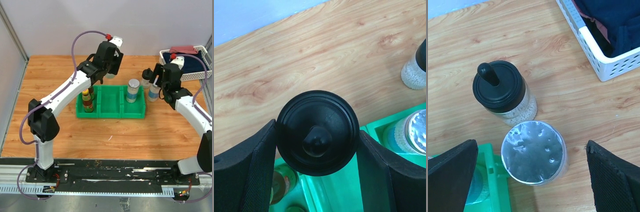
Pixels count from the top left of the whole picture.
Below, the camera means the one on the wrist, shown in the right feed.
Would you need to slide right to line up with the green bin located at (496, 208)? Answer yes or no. no
